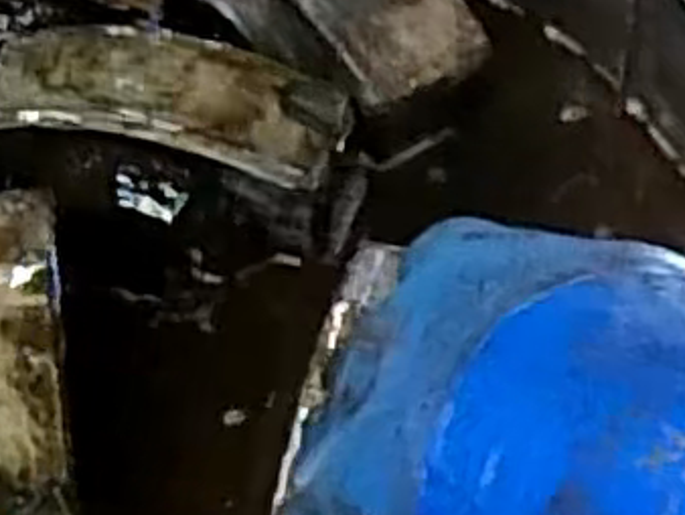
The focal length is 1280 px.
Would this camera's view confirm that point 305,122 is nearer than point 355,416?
No

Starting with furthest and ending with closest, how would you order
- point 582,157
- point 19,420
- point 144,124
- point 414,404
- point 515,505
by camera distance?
point 582,157, point 144,124, point 19,420, point 414,404, point 515,505

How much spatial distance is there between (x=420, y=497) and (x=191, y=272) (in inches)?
11.68

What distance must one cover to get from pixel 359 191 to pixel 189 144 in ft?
0.286

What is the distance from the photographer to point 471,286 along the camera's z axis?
271 millimetres

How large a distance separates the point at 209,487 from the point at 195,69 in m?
0.169

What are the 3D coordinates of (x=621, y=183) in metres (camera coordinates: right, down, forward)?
(0.122, -0.033, 0.575)

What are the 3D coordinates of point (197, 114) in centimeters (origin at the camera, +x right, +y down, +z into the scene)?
(-5.8, -5.7, 51.2)

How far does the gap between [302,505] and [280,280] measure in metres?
0.243

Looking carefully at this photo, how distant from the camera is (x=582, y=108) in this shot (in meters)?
0.598

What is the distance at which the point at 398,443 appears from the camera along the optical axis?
26.0 centimetres

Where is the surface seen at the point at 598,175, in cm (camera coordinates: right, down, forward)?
(11.3, -3.6, 57.6)

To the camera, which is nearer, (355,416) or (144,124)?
(355,416)

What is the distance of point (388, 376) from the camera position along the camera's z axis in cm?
27.7

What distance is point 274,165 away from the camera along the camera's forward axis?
50.5 cm

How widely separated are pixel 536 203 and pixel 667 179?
6.2 centimetres

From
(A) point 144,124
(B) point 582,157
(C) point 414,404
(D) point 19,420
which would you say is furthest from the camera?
(B) point 582,157

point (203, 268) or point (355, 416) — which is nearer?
point (355, 416)

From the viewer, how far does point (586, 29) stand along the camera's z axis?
610 mm

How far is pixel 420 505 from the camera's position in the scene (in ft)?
0.793

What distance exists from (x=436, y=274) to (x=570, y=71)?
347mm

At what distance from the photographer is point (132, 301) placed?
1.694 feet

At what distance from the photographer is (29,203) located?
49.2 cm
